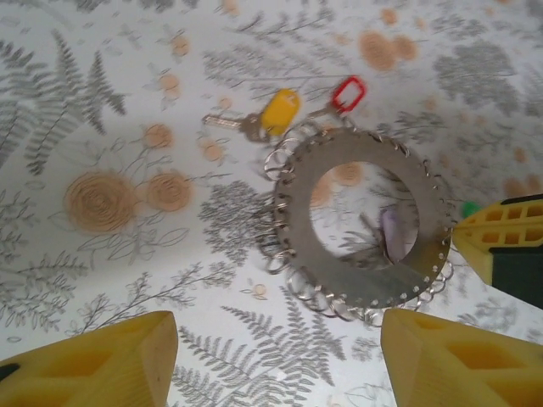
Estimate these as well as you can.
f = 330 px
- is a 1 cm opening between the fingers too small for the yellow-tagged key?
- yes
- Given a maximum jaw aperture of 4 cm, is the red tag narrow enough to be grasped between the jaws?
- yes
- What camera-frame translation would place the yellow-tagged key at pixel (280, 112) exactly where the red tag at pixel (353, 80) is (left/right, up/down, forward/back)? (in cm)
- 6.9 cm to the right / 4.2 cm up / 4.2 cm forward
